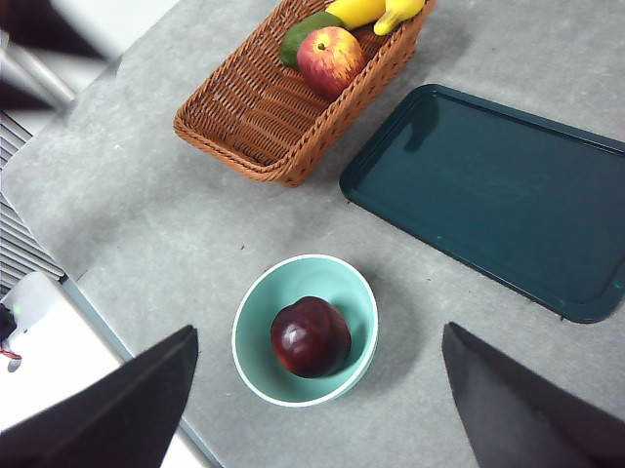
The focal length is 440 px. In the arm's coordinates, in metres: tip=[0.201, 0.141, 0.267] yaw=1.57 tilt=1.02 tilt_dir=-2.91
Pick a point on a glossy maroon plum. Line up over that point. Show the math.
Glossy maroon plum: at (311, 336)
Where the gripper would land: (441, 460)
Error right in the image ≈ -0.070 m
Error up in the image ≈ 0.071 m
Image right, in the arm's axes = (cos(yaw), sin(yaw)) = (cos(1.57), sin(1.57)) = (0.001, 1.000)
Image up, in the arm's axes = (-sin(yaw), cos(yaw)) = (-1.000, 0.001)
Move = error right · image right + error up · image up = -0.070 · (0.001, 1.000) + 0.071 · (-1.000, 0.001) = (-0.071, -0.070) m
Target = tip + move = (0.201, 0.141) + (-0.071, -0.070) = (0.130, 0.071) m
Distance to move = √((-0.071)² + (-0.070)²) = 0.100 m
Lined up already (within 0.02 m)? 0.100 ≥ 0.02, so no
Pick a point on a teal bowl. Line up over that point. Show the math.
Teal bowl: at (344, 285)
Where the gripper would land: (441, 460)
Error right in the image ≈ -0.054 m
Error up in the image ≈ 0.128 m
Image right, in the arm's axes = (cos(yaw), sin(yaw)) = (cos(1.57), sin(1.57)) = (0.001, 1.000)
Image up, in the arm's axes = (-sin(yaw), cos(yaw)) = (-1.000, 0.001)
Move = error right · image right + error up · image up = -0.054 · (0.001, 1.000) + 0.128 · (-1.000, 0.001) = (-0.128, -0.054) m
Target = tip + move = (0.201, 0.141) + (-0.128, -0.054) = (0.073, 0.087) m
Distance to move = √((-0.128)² + (-0.054)²) = 0.139 m
Lined up already (within 0.02 m)? 0.139 ≥ 0.02, so no
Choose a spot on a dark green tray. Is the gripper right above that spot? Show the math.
Dark green tray: at (498, 200)
Where the gripper would land: (441, 460)
Error right in the image ≈ 0.083 m
Error up in the image ≈ 0.203 m
Image right, in the arm's axes = (cos(yaw), sin(yaw)) = (cos(1.57), sin(1.57)) = (0.001, 1.000)
Image up, in the arm's axes = (-sin(yaw), cos(yaw)) = (-1.000, 0.001)
Move = error right · image right + error up · image up = 0.083 · (0.001, 1.000) + 0.203 · (-1.000, 0.001) = (-0.203, 0.083) m
Target = tip + move = (0.201, 0.141) + (-0.203, 0.083) = (-0.002, 0.224) m
Distance to move = √((-0.203)² + 0.083²) = 0.219 m
Lined up (within 0.02 m)? 0.219 ≥ 0.02, so no
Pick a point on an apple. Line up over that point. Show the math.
Apple: at (331, 58)
Where the gripper would land: (441, 460)
Error right in the image ≈ -0.044 m
Error up in the image ≈ 0.364 m
Image right, in the arm's axes = (cos(yaw), sin(yaw)) = (cos(1.57), sin(1.57)) = (0.001, 1.000)
Image up, in the arm's axes = (-sin(yaw), cos(yaw)) = (-1.000, 0.001)
Move = error right · image right + error up · image up = -0.044 · (0.001, 1.000) + 0.364 · (-1.000, 0.001) = (-0.364, -0.044) m
Target = tip + move = (0.201, 0.141) + (-0.364, -0.044) = (-0.163, 0.097) m
Distance to move = √((-0.364)² + (-0.044)²) = 0.367 m
Lined up already (within 0.02 m)? 0.367 ≥ 0.02, so no
